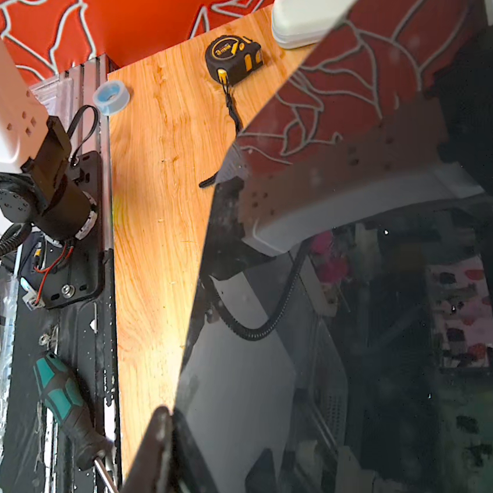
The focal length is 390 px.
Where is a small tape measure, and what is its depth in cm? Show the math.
Location: (231, 53)
Opposite edges: (210, 74), (252, 41)
Apparent span = sqrt((252 - 210)^2 + (74 - 41)^2) = 53 px
Real span ≈ 6.7 cm
Depth = focal length * real span / apparent span = 390 * 6.7 / 53 = 49.3 cm
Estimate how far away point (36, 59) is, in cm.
66.6
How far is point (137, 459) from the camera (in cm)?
7.6
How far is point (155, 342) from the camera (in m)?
0.38
